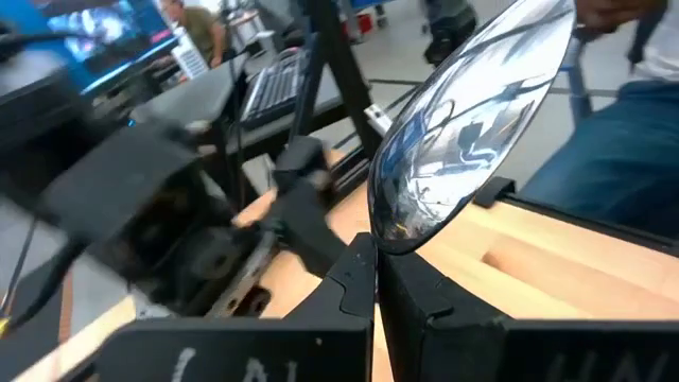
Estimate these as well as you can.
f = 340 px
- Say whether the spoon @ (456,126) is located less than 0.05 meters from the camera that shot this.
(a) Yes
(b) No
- b
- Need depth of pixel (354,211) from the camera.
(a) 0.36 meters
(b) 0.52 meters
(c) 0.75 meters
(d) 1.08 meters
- b
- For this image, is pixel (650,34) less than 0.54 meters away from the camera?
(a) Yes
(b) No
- b
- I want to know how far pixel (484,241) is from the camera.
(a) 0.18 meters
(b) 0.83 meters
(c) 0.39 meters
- c
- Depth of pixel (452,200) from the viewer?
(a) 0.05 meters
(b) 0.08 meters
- b
